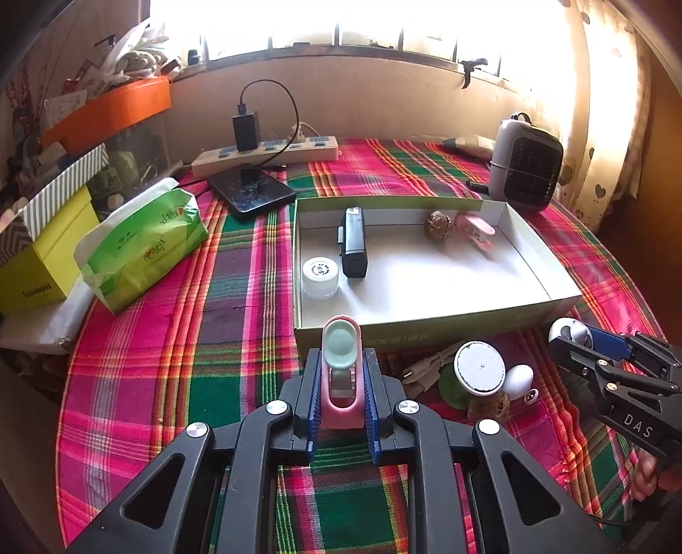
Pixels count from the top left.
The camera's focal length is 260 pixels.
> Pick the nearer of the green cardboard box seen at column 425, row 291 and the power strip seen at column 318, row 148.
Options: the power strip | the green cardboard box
the green cardboard box
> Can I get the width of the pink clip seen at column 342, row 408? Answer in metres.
0.017m.
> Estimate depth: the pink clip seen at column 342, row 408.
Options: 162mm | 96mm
96mm
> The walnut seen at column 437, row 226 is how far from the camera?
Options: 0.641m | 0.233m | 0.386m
0.233m
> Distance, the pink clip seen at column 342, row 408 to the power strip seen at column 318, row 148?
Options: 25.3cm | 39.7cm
39.7cm
